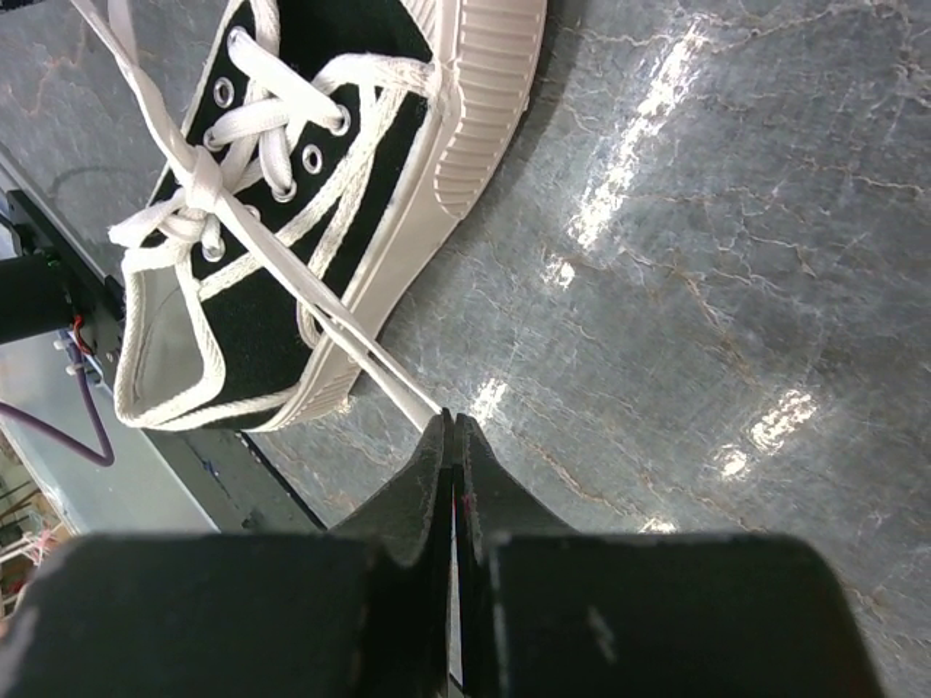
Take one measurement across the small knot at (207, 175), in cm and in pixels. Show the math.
Real span: about 1.6 cm
Edge pixels: (199, 208), (212, 156)
Apparent span = sqrt((212 - 199)^2 + (208 - 156)^2) = 54 px
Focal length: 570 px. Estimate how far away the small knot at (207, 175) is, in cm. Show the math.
Distance = focal length * real span / apparent span = 570 * 1.6 / 54 = 16.9 cm
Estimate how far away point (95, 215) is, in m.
0.41
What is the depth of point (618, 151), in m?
0.16
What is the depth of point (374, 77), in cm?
15.3
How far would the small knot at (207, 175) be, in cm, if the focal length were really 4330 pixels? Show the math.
Distance = focal length * real span / apparent span = 4330 * 1.6 / 54 = 128.3 cm
